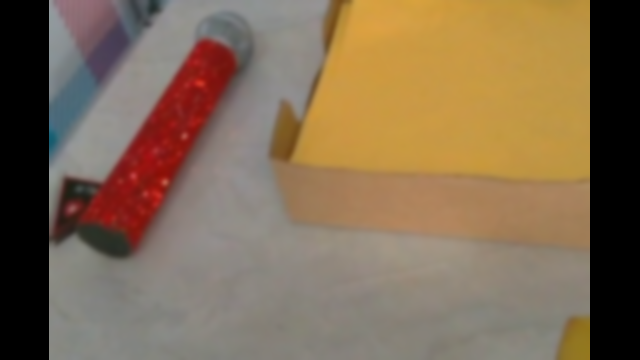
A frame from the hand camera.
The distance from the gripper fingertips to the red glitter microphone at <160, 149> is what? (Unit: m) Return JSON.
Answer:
{"result_m": 0.294}
